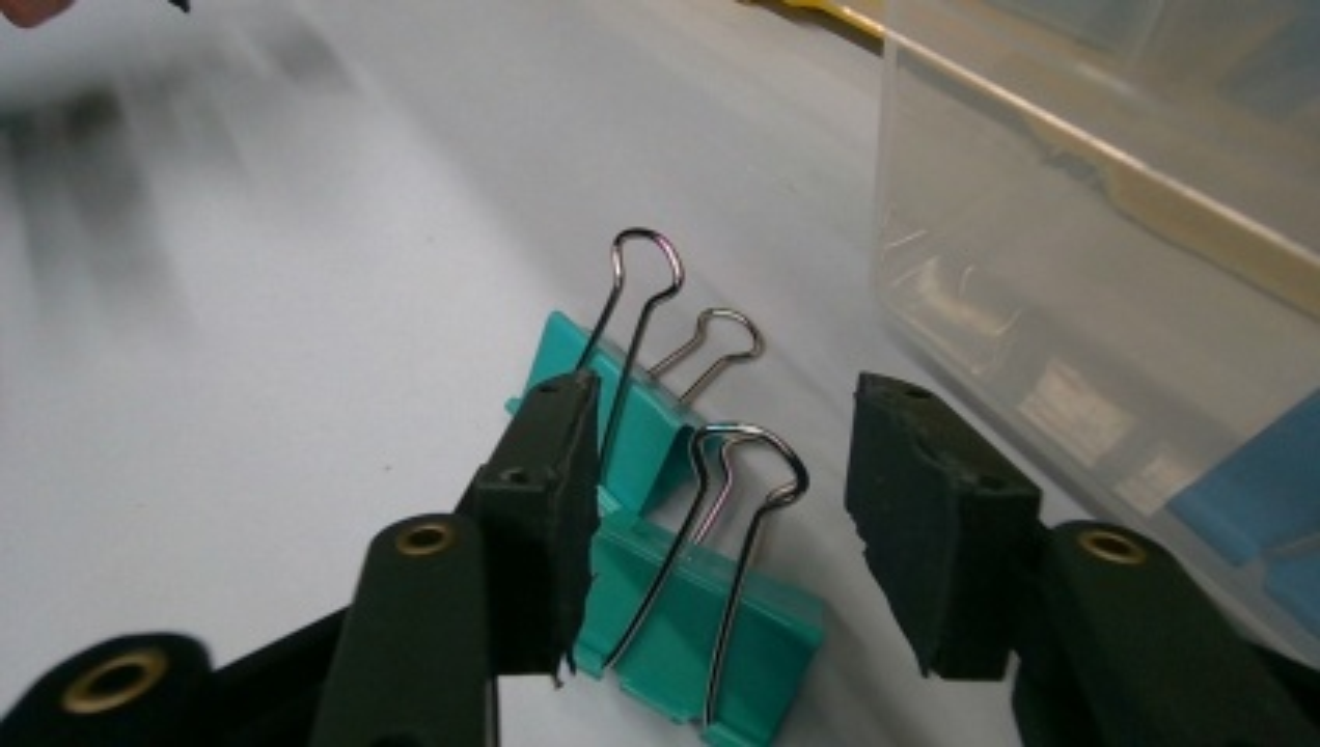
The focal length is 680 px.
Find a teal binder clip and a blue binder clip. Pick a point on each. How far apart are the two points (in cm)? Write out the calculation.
Teal binder clip: pixel (702, 630), depth ~ 11.1 cm
Blue binder clip: pixel (649, 421), depth ~ 13.0 cm
Offset in the image plane ~ 3.4 cm
Depth offset = 13.0 - 11.1 = 1.9 cm
Total distance = sqrt(offset in the image plane**2 + depth offset**2) = sqrt(3.4**2 + 1.9**2) = 3.9 cm
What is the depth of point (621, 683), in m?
0.12
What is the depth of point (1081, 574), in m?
0.06
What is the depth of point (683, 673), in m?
0.11
